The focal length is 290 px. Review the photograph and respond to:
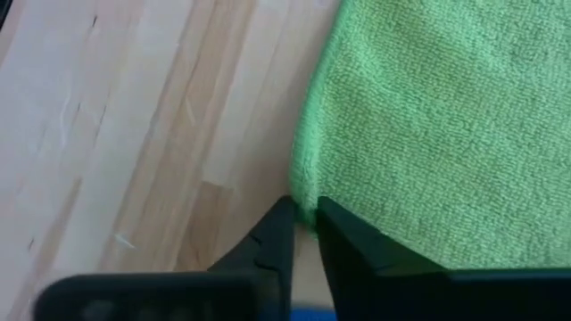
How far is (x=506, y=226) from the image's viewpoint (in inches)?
4.22

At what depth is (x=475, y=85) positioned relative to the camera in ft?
0.362

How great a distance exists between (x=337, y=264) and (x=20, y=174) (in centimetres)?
11.7

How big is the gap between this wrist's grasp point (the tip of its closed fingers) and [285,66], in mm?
54

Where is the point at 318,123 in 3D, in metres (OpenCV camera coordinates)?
(0.013, -0.013, 0.107)

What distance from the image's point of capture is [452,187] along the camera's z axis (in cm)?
10.7

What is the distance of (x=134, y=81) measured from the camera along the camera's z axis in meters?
0.109

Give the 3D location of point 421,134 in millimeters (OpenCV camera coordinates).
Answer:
(52, -9, 109)

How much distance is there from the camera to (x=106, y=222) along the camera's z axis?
0.347 ft

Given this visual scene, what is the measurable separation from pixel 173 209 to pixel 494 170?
0.121 m

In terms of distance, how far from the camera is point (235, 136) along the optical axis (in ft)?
0.356

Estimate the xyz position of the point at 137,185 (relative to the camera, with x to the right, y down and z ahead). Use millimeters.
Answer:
(-54, 10, 107)

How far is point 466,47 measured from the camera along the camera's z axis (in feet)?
0.363

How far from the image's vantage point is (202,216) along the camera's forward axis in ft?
0.349

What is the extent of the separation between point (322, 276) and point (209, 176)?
0.182 feet

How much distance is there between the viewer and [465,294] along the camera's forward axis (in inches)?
1.44

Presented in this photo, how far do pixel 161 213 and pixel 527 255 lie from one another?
136 mm

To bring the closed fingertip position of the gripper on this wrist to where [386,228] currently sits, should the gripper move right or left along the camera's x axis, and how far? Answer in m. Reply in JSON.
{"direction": "right", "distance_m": 0.027}

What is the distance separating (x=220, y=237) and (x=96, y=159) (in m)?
0.054

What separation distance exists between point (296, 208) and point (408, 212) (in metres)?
0.041

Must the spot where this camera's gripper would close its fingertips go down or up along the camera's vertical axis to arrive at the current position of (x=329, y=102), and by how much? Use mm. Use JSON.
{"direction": "up", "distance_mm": 40}

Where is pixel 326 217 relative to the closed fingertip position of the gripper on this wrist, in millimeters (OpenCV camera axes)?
(3, 0, -17)
